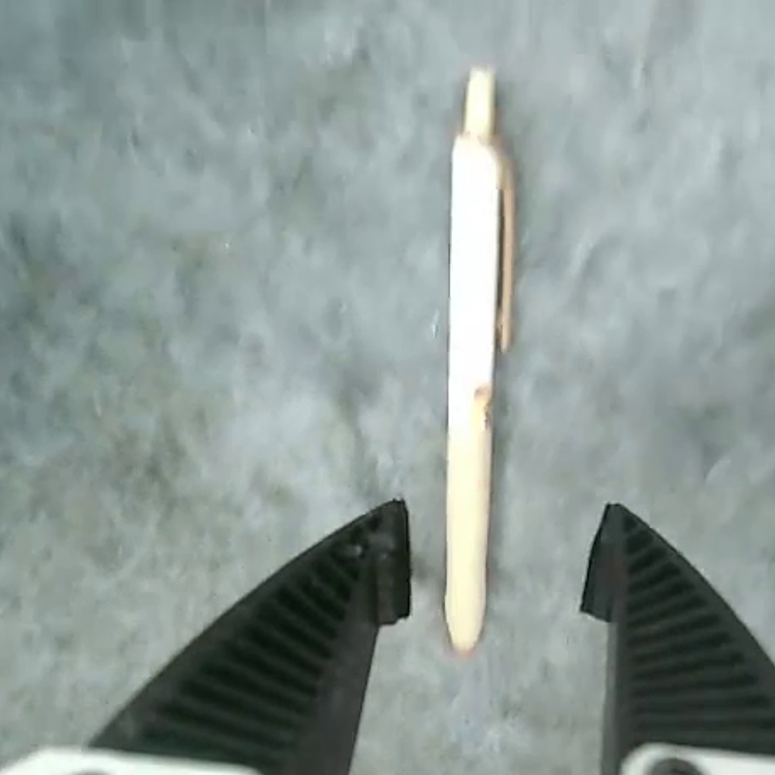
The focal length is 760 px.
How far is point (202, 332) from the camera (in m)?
0.183
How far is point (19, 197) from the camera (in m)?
0.171
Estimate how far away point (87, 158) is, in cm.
16.8
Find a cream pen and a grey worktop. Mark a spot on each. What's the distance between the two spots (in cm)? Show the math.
Cream pen: pixel (476, 339), depth ≈ 18.2 cm
Grey worktop: pixel (124, 254), depth ≈ 17.6 cm
Offset in the image plane ≈ 8.3 cm
Depth offset = 18.2 - 17.6 = 0.6 cm
Distance = √(offset in the image plane² + depth offset²) = √(8.3² + 0.6²) = 8.3 cm
